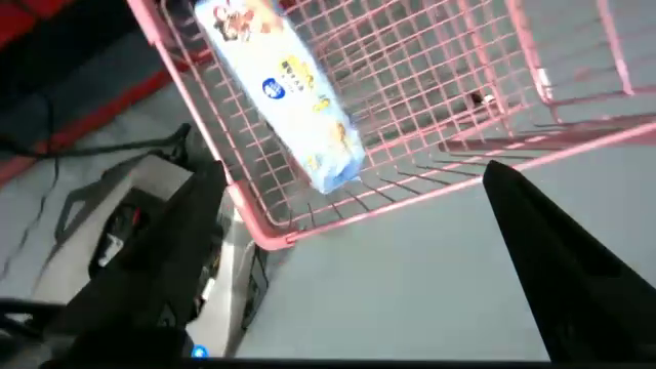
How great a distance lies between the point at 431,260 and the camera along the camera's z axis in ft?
3.135

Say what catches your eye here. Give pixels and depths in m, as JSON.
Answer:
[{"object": "pack", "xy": [282, 87], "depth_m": 0.346}]

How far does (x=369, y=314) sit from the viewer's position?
0.992m

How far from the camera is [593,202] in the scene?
1009 millimetres

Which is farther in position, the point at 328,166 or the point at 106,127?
the point at 106,127

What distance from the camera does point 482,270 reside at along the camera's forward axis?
3.149 feet

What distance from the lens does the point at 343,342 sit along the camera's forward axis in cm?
101.8

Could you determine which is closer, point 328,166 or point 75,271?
point 328,166

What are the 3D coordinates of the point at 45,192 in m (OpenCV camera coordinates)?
(-0.923, 0.027, 1.128)

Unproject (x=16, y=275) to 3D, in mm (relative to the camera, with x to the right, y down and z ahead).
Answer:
(-1092, 326, 1214)

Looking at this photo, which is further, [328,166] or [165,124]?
[165,124]

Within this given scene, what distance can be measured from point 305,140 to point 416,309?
2.679ft

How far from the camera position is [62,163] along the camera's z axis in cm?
110.4

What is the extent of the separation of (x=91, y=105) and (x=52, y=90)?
106 millimetres

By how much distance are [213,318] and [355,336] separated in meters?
0.417

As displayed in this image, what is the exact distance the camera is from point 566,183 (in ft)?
3.271

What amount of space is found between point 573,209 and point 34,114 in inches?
63.73

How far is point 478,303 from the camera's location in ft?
3.225
